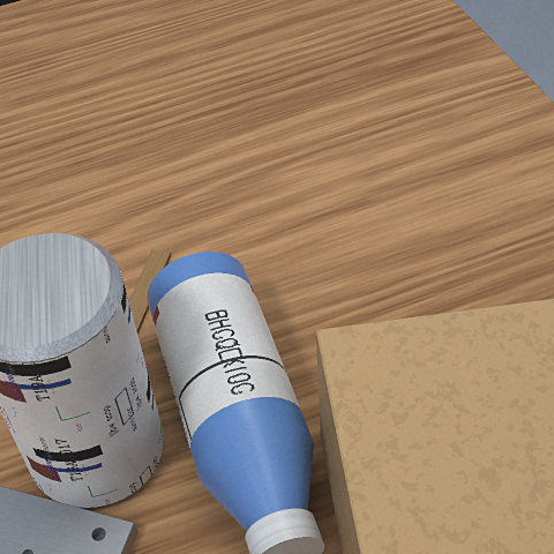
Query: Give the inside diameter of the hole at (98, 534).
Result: roughly 6 mm
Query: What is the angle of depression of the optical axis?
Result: roughly 49 degrees
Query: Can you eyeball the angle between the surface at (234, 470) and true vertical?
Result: roughly 50 degrees
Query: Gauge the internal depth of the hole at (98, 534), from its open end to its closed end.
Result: roughly 7 mm
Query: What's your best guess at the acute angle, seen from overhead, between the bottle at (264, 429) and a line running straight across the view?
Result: roughly 73 degrees
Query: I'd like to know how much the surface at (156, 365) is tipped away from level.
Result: roughly 0 degrees
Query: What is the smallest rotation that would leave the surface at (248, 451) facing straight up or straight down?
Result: roughly 26 degrees
